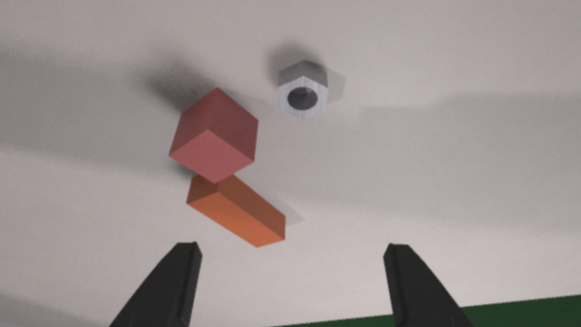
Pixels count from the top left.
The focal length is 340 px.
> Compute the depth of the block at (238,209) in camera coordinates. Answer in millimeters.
About 250 mm.
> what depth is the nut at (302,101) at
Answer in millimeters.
About 192 mm.
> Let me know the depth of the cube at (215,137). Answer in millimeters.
About 176 mm.
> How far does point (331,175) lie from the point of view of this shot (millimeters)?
About 256 mm.
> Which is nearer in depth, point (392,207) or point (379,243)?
Point (392,207).
